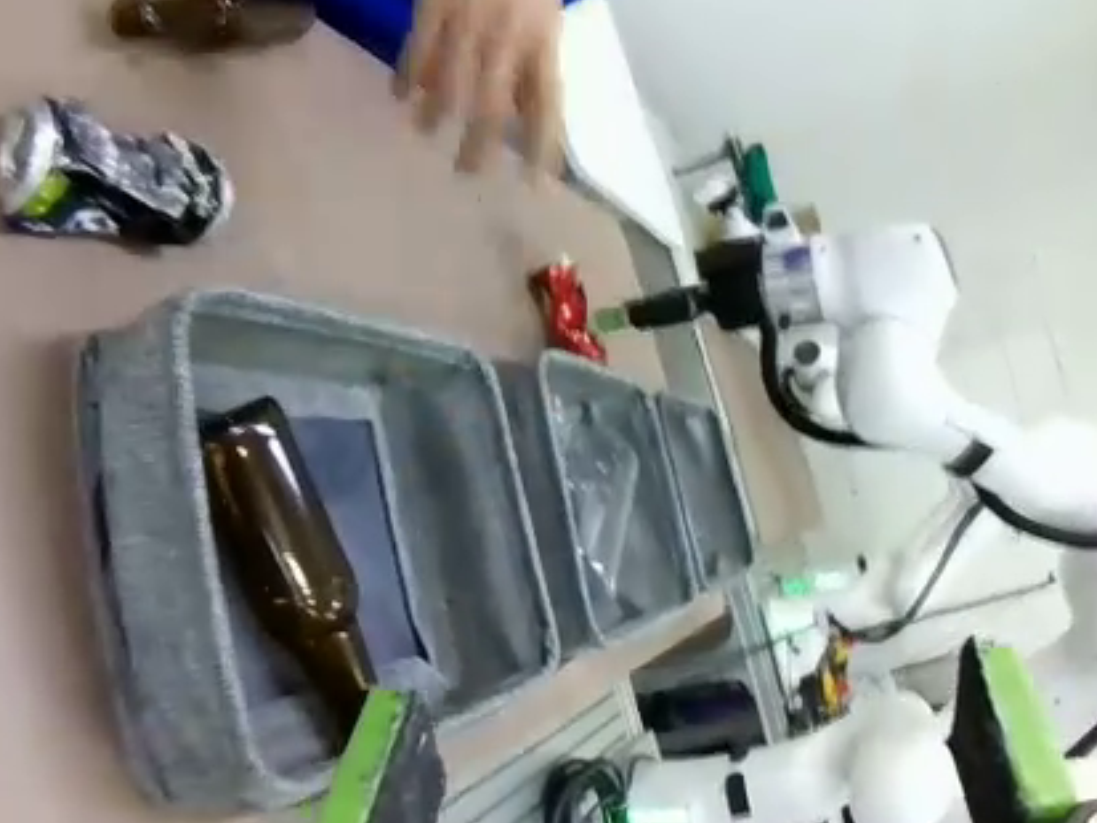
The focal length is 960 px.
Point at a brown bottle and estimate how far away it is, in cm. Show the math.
Location: (277, 534)
Opposite edges: (245, 591), (340, 550)
Size in pixels = sqrt((340 - 245)^2 + (591 - 550)^2) = 103 px
Physical size ≈ 5.2 cm
Depth = focal length * physical size / size in pixels = 960 * 5.2 / 103 = 48.5 cm
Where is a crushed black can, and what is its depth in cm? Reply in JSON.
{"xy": [78, 176], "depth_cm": 40.7}
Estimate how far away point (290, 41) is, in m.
0.644
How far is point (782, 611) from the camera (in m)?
2.263
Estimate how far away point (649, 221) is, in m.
1.619
